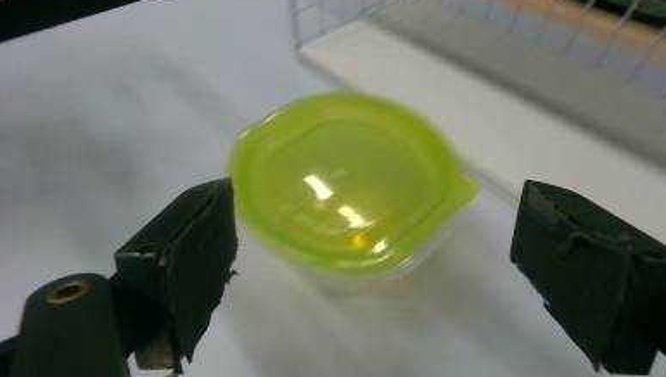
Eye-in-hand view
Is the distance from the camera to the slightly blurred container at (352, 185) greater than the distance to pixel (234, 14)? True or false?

False

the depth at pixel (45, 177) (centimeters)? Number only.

25.6

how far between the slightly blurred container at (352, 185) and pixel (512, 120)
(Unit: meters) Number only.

0.152

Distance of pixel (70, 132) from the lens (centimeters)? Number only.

28.4

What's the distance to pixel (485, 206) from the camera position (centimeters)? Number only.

23.2

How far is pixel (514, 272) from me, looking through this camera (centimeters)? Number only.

20.4

